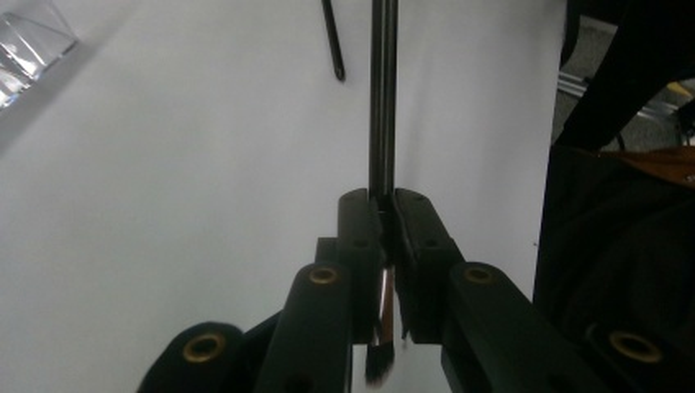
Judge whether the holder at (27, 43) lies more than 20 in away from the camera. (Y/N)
N

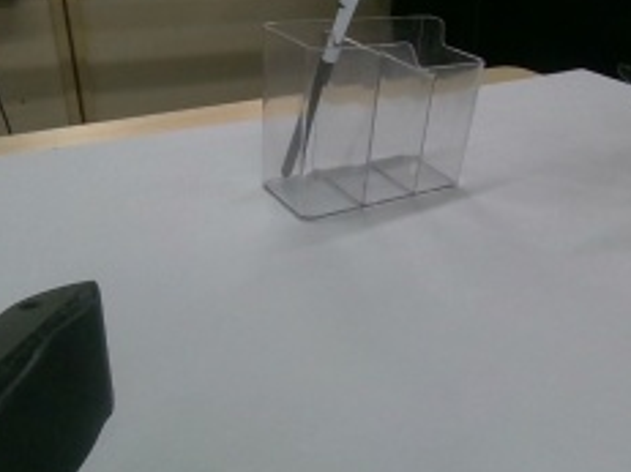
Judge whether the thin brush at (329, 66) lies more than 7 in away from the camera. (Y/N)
Y

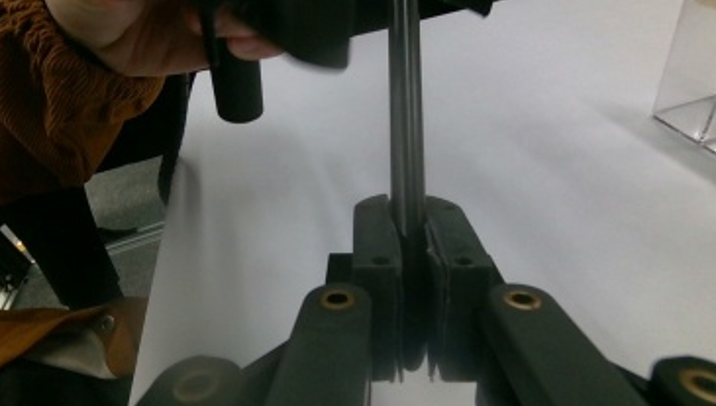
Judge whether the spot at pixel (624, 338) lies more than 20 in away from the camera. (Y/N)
N

